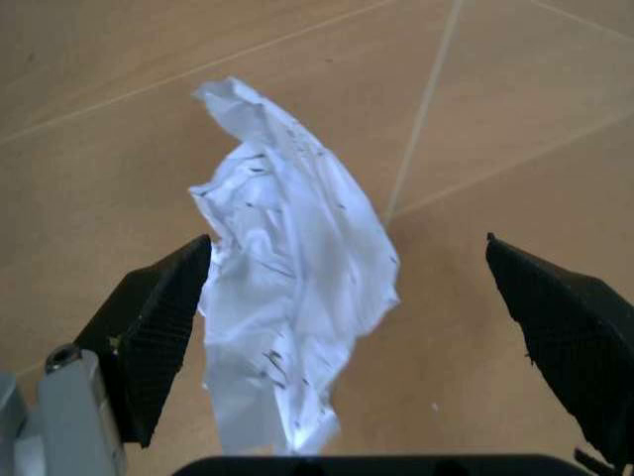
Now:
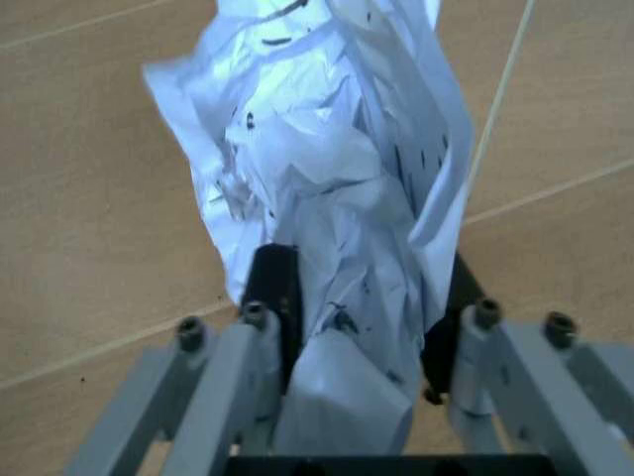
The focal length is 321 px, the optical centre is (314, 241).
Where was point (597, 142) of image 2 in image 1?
[483, 153]
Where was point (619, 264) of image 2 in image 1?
[496, 233]
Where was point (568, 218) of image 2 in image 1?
[463, 205]
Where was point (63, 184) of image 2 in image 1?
[120, 206]
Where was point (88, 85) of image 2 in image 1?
[133, 137]
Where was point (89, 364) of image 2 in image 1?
hidden
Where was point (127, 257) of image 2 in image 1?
[167, 251]
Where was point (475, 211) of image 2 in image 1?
[402, 205]
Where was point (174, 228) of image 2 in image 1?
[199, 230]
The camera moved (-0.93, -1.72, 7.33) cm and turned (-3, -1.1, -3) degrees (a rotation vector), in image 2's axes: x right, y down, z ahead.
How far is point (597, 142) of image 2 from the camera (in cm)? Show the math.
Match in image 1: (483, 153)
Lens distortion: small, but non-square pixels can throw off triangulation
Depth by eye ≈ 16.1 cm
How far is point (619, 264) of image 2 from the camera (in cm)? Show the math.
Match in image 1: (496, 233)
Lens distortion: small
Without the rotation = (496, 233) rotated by (3, 1.1, 3) degrees = (505, 226)
Shift in x = 505 − 619 = -114 px
Pixels from centre = 505 − 314 = 191 px
Depth = (focal length × move right − pixels from centre × move ahead) ÷ shift = (321 × (-0.93) − 191 × 7.33) ÷ (-114) = (-298.53 − 1400.03) ÷ (-114) = -1698.56 ÷ (-114) = 14.9 cm
